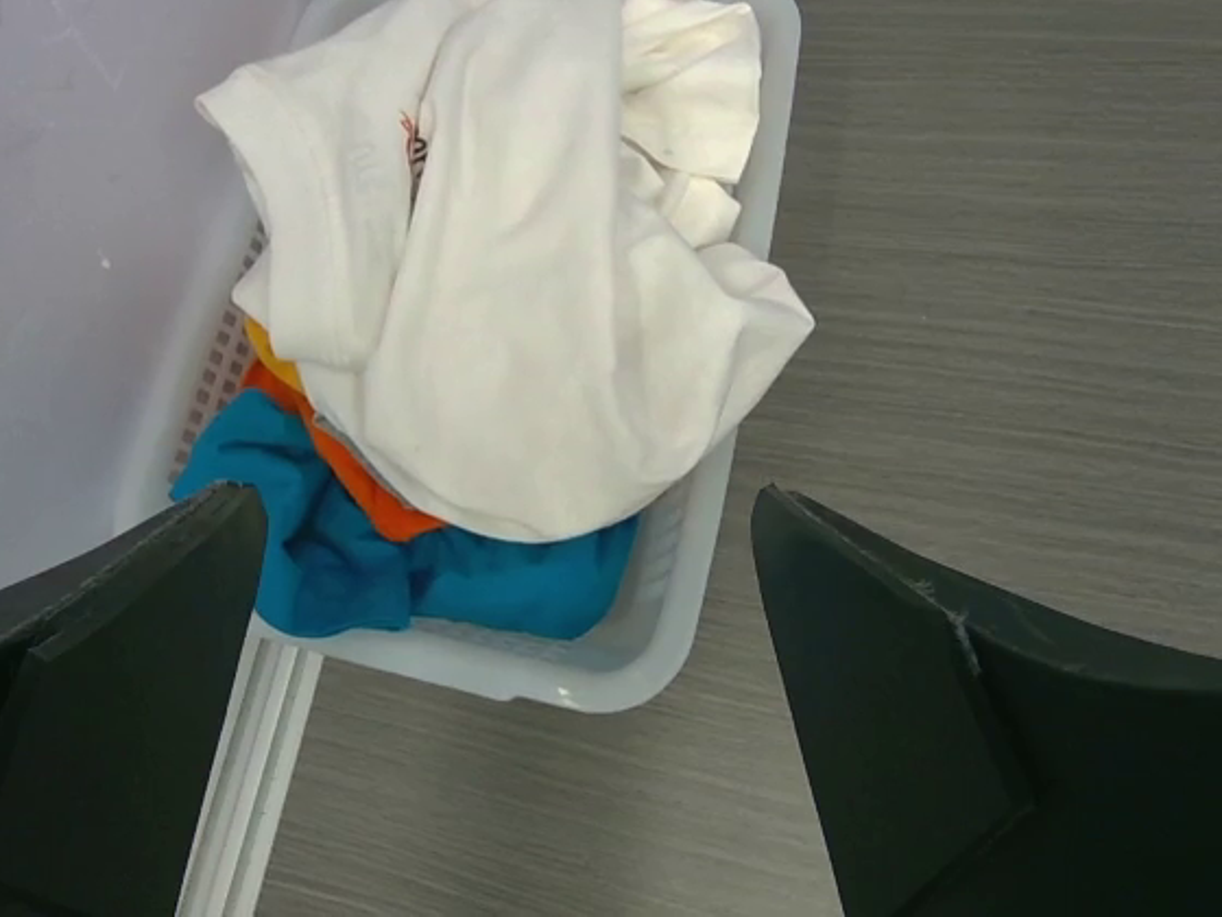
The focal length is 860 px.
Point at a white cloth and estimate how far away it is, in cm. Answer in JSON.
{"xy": [516, 339], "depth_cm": 30.0}
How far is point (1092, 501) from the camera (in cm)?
39.9
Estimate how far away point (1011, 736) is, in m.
0.07
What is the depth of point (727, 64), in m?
0.35
